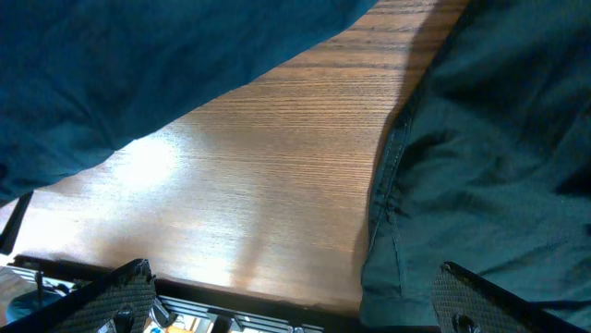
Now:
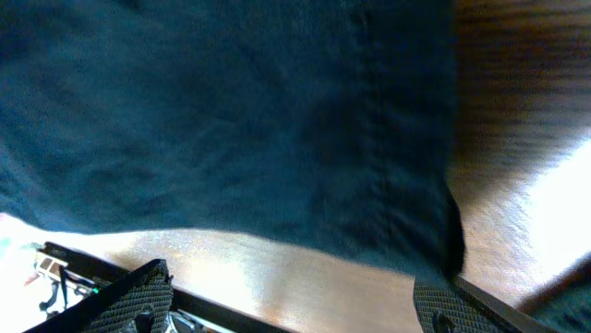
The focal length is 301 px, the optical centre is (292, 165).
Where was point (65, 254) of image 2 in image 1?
[38, 266]
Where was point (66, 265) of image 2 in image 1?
[43, 272]
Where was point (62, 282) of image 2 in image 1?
[38, 290]
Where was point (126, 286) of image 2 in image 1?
on the gripper
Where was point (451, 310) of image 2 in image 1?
on the gripper
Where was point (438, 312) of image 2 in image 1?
on the gripper
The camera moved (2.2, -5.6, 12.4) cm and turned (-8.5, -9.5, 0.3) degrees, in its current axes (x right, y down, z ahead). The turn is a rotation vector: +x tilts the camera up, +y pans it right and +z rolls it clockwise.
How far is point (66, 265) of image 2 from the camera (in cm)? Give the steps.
Same point in image 1: (43, 272)
Lens distortion: small
Without the rotation = (43, 272) rotated by (8.5, 9.5, -0.3) degrees = (125, 216)
Shift in x = 125 − 66 = 59 px
Pixels from centre = 125 − 292 = -167 px
Depth = (focal length × move right − pixels from centre × move ahead) / shift = (301 × 2.2 − (-167) × 12.4) / 59 = (662.2 − (-2070.8)) / 59 = 2733 / 59 = 46.3 cm
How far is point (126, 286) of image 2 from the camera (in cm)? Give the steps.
Same point in image 1: it moves with the camera, so can't triangulate
Depth ≈ 7.2 cm
